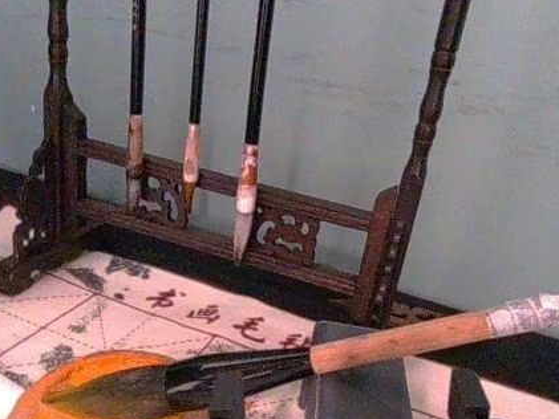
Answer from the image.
The camera is separated from the surface at (466, 108) by 0.390 m.
The camera is separated from the surface at (44, 332) by 0.358 m.
For the surface at (88, 255) versus the surface at (385, 309), the deeper object is the surface at (88, 255).
Between the surface at (128, 382) and the surface at (96, 8), the nearer to the camera turns out to be the surface at (128, 382).
Looking through the camera, the surface at (316, 138) is about 0.449 m away.
